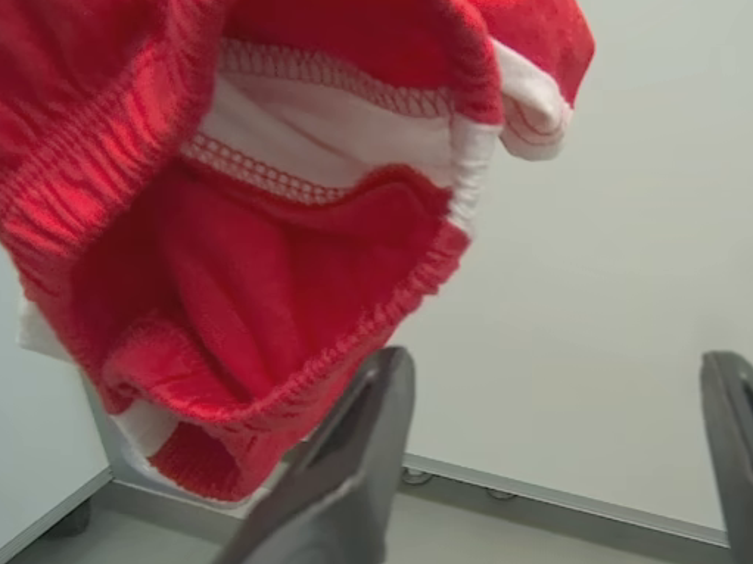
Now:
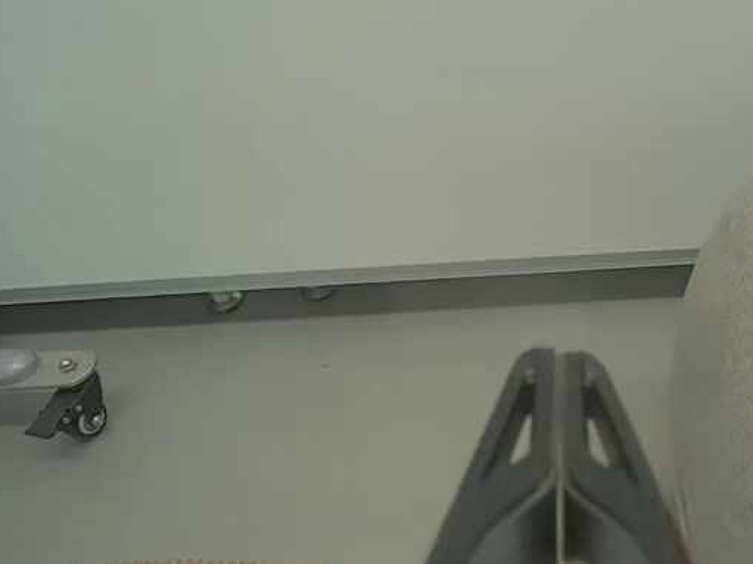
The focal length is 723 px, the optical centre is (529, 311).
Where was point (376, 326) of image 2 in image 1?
[549, 547]
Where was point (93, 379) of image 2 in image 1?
hidden
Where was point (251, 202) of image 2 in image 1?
[477, 404]
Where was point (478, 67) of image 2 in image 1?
[729, 350]
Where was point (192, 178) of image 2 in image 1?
[434, 371]
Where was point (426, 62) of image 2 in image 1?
[681, 334]
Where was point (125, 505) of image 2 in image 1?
out of view
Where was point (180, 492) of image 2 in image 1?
out of view
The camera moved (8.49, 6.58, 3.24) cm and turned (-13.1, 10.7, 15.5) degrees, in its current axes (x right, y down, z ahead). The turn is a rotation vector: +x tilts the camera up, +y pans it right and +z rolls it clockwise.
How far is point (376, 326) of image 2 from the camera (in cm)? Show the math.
Same point in image 1: (549, 547)
Lens distortion: small
With the camera's turn undone = (549, 547) rotated by (13.1, -10.7, -15.5) degrees = (455, 381)
Shift in x = 455 - 376 = 79 px
Pixels from centre = 455 - 529 = -74 px
Depth = (focal length * move right - pixels from centre * move ahead) / shift = (723 * 8.49 - (-74) * 3.24) / 79 = (6138.27 - (-239.76)) / 79 = 6378.03 / 79 = 80.7 cm
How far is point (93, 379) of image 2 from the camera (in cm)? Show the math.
Same point in image 1: hidden, so can't triangulate
Estimated depth ~ 68.7 cm
